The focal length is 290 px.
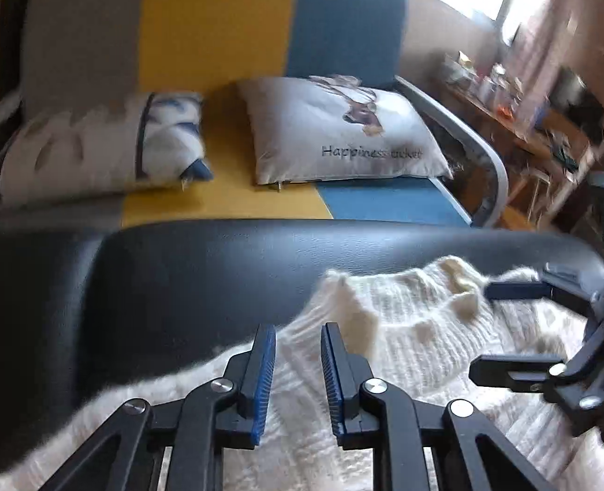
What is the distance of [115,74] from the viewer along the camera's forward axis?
1.659 ft

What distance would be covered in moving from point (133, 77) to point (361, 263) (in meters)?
0.710

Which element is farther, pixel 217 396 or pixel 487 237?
pixel 487 237

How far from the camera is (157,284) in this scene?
16.3cm

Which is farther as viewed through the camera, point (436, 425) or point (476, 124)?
point (476, 124)

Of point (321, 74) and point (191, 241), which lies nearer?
point (191, 241)

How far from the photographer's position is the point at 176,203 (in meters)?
0.470

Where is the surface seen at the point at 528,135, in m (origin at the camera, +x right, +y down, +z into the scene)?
(0.926, -0.454, 0.838)

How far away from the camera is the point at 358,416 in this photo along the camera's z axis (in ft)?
0.227

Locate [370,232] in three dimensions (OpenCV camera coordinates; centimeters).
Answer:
(5.7, -1.1, 23.3)

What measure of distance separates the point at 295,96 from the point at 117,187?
16.24 inches

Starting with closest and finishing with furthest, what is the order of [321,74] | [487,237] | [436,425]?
[436,425], [487,237], [321,74]

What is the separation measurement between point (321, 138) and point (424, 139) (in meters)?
0.299

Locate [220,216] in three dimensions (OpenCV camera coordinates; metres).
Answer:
(-0.139, -0.050, 0.475)

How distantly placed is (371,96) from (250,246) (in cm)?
62.0

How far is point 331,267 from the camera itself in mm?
200

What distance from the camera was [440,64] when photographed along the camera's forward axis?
1025mm

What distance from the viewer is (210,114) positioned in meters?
0.672

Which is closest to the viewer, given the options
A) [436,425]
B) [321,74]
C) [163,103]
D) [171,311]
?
[436,425]

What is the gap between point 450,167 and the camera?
0.745 metres

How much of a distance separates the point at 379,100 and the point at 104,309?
0.715m

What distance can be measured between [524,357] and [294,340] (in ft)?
0.409

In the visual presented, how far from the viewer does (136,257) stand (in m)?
0.172
